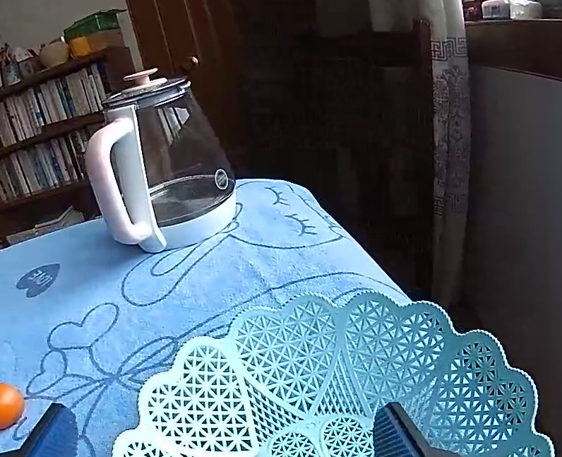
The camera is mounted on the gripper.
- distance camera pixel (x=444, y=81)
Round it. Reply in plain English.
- The range from the camera to pixel (x=444, y=81) is 97 centimetres.
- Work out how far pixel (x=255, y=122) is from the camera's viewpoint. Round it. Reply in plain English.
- The camera is separated from pixel (x=255, y=122) by 193 centimetres.
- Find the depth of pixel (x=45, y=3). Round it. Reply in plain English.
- Pixel (x=45, y=3) has a depth from the camera of 159 centimetres.
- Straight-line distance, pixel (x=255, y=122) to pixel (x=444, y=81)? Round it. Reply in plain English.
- The Euclidean distance from pixel (x=255, y=122) to pixel (x=444, y=81) measures 109 centimetres.
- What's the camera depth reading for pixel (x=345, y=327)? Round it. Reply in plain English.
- Pixel (x=345, y=327) sits 28 centimetres from the camera.
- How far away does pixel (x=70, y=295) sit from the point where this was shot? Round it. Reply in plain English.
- The distance from the camera to pixel (x=70, y=295) is 43 centimetres.
